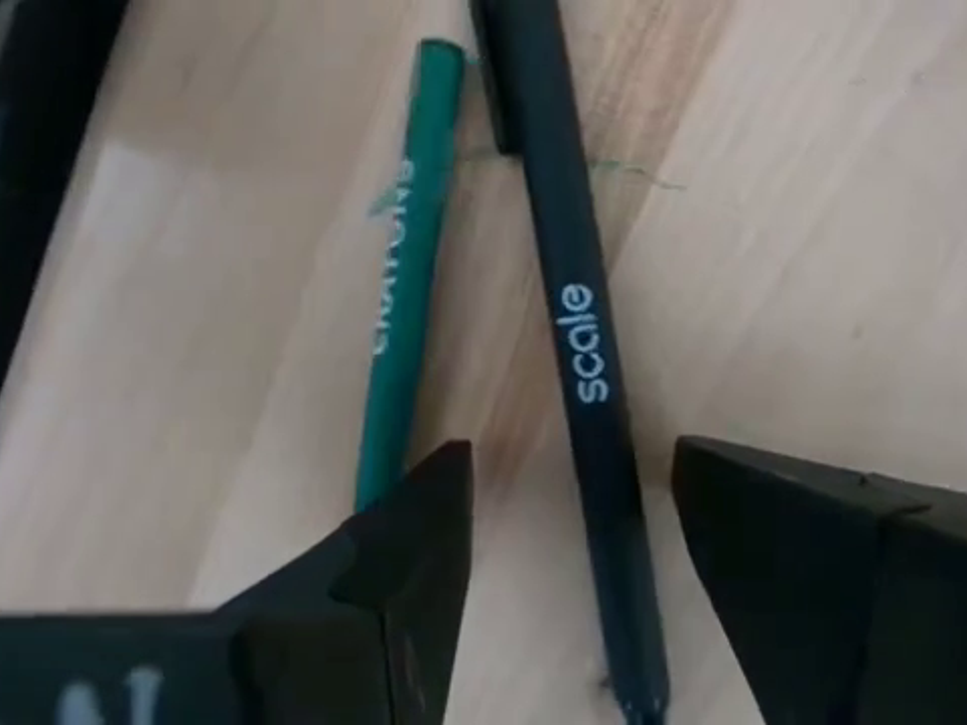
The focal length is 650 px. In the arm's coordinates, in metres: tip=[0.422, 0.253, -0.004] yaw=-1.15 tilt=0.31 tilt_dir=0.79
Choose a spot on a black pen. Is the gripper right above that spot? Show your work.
Black pen: pixel (567, 303)
Spot straight below the gripper: (581, 466)
Error right in the picture ≈ -0.002 m
Error up in the picture ≈ 0.027 m
Picture right, in the arm's axes = (cos(yaw), sin(yaw)) = (cos(-1.15), sin(-1.15)) = (0.408, -0.913)
Picture up, in the arm's axes = (-sin(yaw), cos(yaw)) = (0.913, 0.408)
Move = error right · picture right + error up · picture up = -0.002 · (0.408, -0.913) + 0.027 · (0.913, 0.408) = (0.024, 0.013) m
Goal = tip + move = (0.422, 0.253) + (0.024, 0.013) = (0.446, 0.266) m
Distance to move = √(0.024² + 0.013²) = 0.027 m
Lined up (within 0.02 m)? 0.027 ≥ 0.02, so no
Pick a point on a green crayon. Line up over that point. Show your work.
Green crayon: pixel (401, 262)
Spot straight below the gripper: (581, 466)
Error right in the picture ≈ -0.028 m
Error up in the picture ≈ 0.033 m
Picture right, in the arm's axes = (cos(yaw), sin(yaw)) = (cos(-1.15), sin(-1.15)) = (0.408, -0.913)
Picture up, in the arm's axes = (-sin(yaw), cos(yaw)) = (0.913, 0.408)
Move = error right · picture right + error up · picture up = -0.028 · (0.408, -0.913) + 0.033 · (0.913, 0.408) = (0.019, 0.039) m
Goal = tip + move = (0.422, 0.253) + (0.019, 0.039) = (0.441, 0.292) m
Distance to move = √(0.019² + 0.039²) = 0.043 m
Lined up already (within 0.02 m)? 0.043 ≥ 0.02, so no
